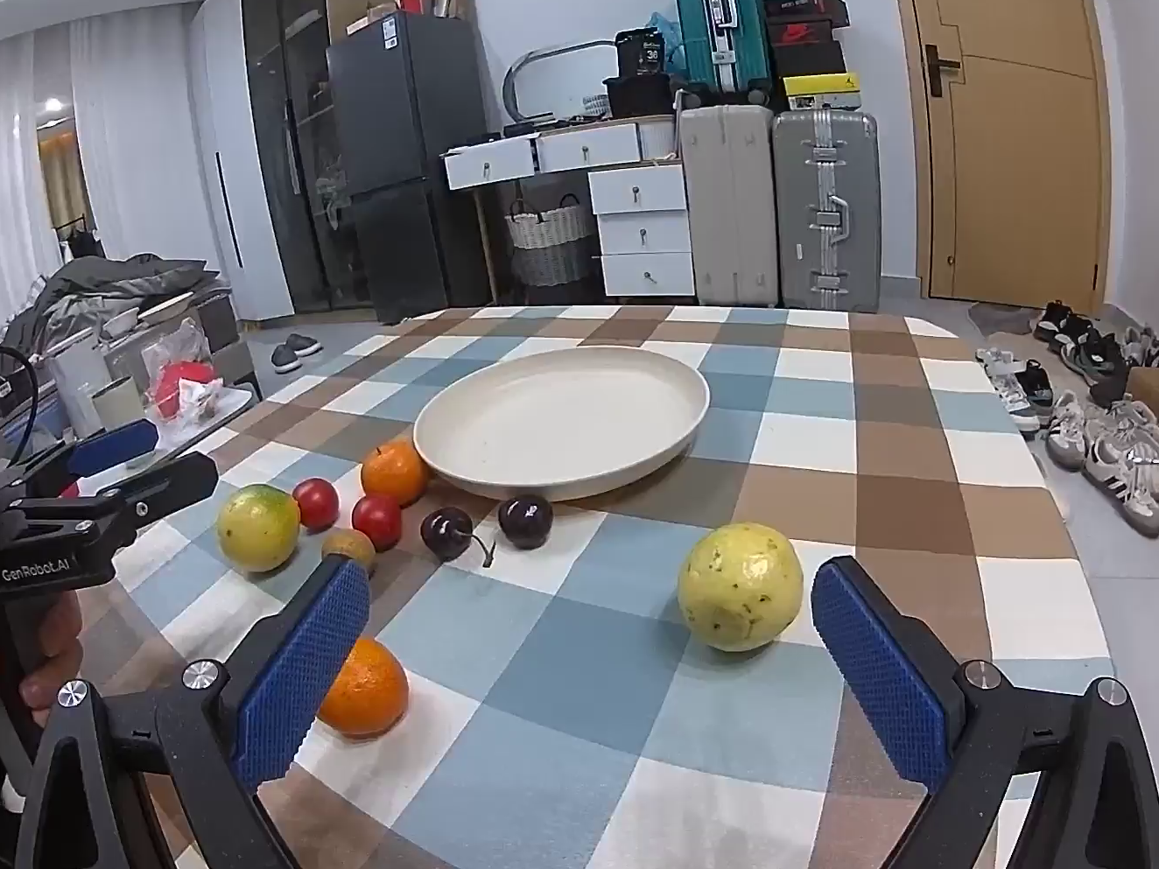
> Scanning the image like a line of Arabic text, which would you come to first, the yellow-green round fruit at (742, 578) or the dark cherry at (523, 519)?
The yellow-green round fruit
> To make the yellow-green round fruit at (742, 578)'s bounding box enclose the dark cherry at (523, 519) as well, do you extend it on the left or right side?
Left
